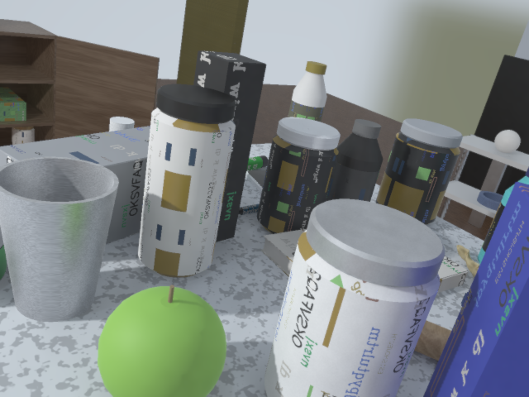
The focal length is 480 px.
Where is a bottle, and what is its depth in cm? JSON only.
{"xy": [357, 164], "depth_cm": 53.1}
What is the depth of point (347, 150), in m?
0.536
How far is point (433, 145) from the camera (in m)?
0.559
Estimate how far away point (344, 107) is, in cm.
579.7
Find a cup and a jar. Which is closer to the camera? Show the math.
Cup: pixel (54, 232), depth ≈ 29.2 cm
Jar: pixel (297, 174), depth ≈ 47.1 cm
Comparison: 29.2 < 47.1
Closer to the camera: cup
